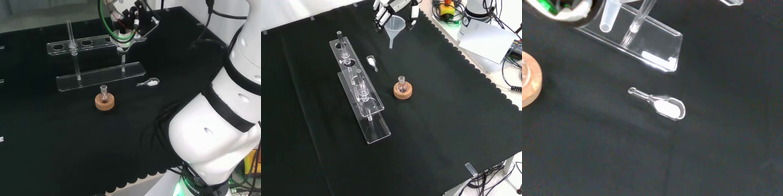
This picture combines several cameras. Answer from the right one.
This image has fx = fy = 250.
[request] What distance is the scoop near (662, 104) from the camera at? Report lengths in cm. Round it. Leave out the unit.
[reply] 43
[request] Guess how far the point at (750, 28) is from the lens. Report lengths in cm. Round it. Leave out the unit.
[reply] 63
[request] what depth is the point at (591, 46) at
Report lengths in cm. Round it. Leave out the unit.
[reply] 42
[request] I want to know how far the point at (770, 50) is from the camera. Report lengths in cm. Round it. Leave out the unit.
[reply] 64
